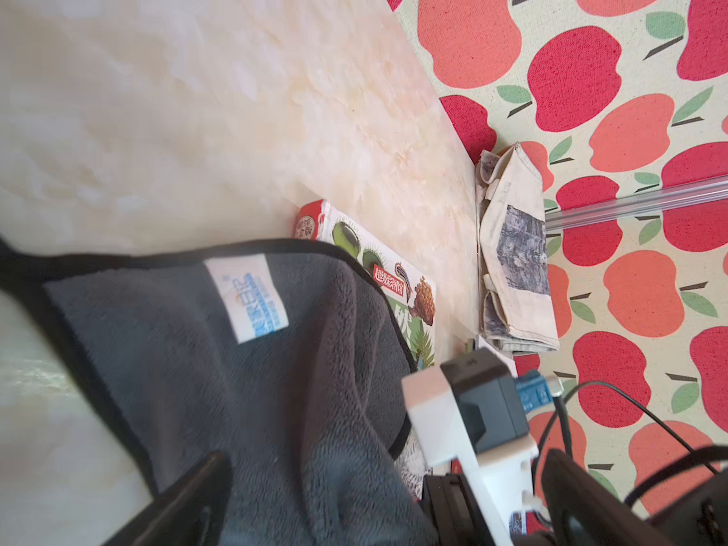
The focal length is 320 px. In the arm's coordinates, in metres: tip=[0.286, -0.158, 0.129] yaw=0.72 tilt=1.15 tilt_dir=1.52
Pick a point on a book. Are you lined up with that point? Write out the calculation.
Book: at (411, 298)
Spot straight below the gripper: (186, 426)
Gap right in the picture ≈ 0.175 m
Gap up in the picture ≈ 0.084 m
Picture right, in the arm's axes = (cos(yaw), sin(yaw)) = (cos(0.72), sin(0.72)) = (0.752, 0.659)
Picture up, in the arm's axes = (-sin(yaw), cos(yaw)) = (-0.659, 0.752)
Move = gap right * picture right + gap up * picture up = 0.175 * (0.752, 0.659) + 0.084 * (-0.659, 0.752) = (0.076, 0.178) m
Goal = tip + move = (0.286, -0.158) + (0.076, 0.178) = (0.362, 0.020) m
Distance to move = sqrt(0.076^2 + 0.178^2) = 0.194 m
Lined up (within 0.02 m)? 0.194 >= 0.02, so no
